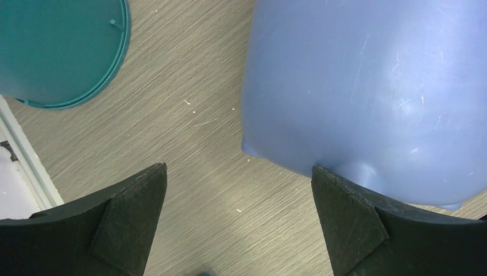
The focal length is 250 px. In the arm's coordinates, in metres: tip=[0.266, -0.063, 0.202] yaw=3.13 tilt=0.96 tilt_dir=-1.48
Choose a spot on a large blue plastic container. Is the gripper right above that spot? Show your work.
Large blue plastic container: pixel (364, 90)
Where the gripper would land: (261, 163)
Offset right in the image ≈ 0.067 m
Offset up in the image ≈ 0.041 m
Image right, in the arm's axes = (cos(yaw), sin(yaw)) = (cos(3.13), sin(3.13)) = (-1.000, 0.012)
Image up, in the arm's axes = (-sin(yaw), cos(yaw)) = (-0.012, -1.000)
Move = offset right · image right + offset up · image up = 0.067 · (-1.000, 0.012) + 0.041 · (-0.012, -1.000) = (-0.067, -0.040) m
New position = tip + move = (0.266, -0.063) + (-0.067, -0.040) = (0.199, -0.103) m
Distance to move = √((-0.067)² + (-0.040)²) = 0.078 m
Lined up (within 0.02 m)? 0.078 ≥ 0.02, so no
